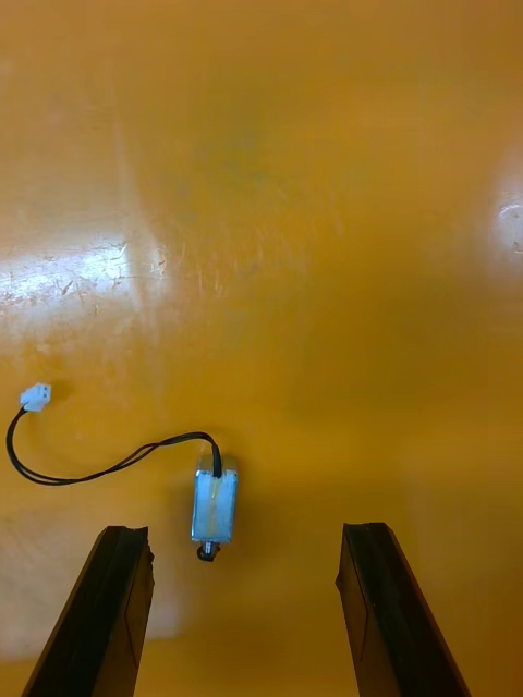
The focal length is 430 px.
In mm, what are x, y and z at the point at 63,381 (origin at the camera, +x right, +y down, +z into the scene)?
(-51, 12, 117)

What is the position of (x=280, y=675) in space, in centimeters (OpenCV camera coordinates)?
(0.9, 10.5, 13.1)

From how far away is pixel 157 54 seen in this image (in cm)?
10.7

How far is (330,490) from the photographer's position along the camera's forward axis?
12.4 centimetres

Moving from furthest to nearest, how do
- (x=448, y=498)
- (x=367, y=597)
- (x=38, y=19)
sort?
(x=448, y=498) → (x=38, y=19) → (x=367, y=597)

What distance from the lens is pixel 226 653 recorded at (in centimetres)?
12.9

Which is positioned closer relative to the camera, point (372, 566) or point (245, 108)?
point (372, 566)

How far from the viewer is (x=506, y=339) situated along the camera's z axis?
12.0cm

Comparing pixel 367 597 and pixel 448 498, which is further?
pixel 448 498

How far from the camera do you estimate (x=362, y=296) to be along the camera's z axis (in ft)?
0.384

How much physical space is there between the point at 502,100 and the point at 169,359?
0.368 feet

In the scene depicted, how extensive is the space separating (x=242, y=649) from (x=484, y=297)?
4.98 inches

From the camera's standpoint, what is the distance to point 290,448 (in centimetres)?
12.2

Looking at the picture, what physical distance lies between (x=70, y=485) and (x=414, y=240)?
11.7 cm

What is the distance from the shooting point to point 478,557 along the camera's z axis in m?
0.128

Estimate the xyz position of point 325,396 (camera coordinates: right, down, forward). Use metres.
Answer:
(0.021, 0.016, 0.120)

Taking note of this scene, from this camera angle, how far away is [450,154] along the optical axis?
0.371 ft

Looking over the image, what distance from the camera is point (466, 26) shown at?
10.9 cm

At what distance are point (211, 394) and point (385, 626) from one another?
67 millimetres

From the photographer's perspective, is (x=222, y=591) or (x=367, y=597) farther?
(x=222, y=591)

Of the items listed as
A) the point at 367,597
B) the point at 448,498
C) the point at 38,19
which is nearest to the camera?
the point at 367,597

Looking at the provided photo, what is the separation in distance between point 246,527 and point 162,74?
12.5cm

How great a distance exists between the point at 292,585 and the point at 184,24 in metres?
0.157
